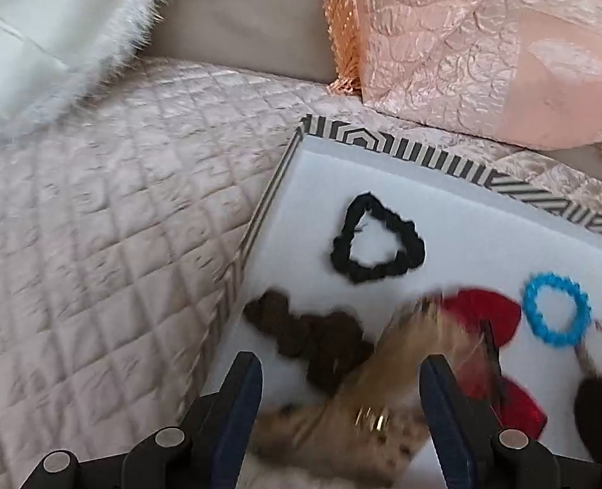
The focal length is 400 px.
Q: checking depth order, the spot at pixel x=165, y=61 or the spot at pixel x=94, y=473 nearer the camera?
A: The spot at pixel x=94, y=473
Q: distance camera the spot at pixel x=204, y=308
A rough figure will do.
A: Around 23 centimeters
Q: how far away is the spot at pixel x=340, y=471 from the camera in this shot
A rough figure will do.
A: Around 17 centimeters
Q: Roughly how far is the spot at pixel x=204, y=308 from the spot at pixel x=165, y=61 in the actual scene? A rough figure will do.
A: Around 32 centimeters
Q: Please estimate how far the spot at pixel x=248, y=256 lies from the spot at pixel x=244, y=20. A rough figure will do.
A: Around 29 centimeters
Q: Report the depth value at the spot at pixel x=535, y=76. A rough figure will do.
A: Around 28 centimeters
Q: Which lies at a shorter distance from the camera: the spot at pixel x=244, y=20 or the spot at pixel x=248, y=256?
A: The spot at pixel x=248, y=256
